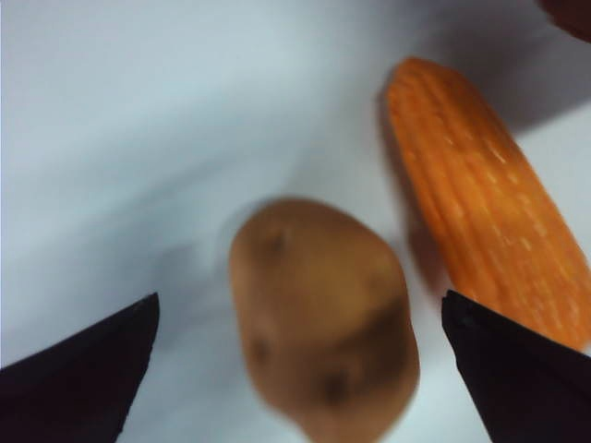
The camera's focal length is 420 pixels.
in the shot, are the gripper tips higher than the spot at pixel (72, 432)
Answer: Yes
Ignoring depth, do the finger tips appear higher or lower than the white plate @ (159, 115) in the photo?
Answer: Lower
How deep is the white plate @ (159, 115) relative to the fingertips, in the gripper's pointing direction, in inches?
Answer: 4.2 inches
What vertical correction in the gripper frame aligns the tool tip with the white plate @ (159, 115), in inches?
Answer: 1.9 inches up
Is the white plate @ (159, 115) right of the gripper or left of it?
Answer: Left
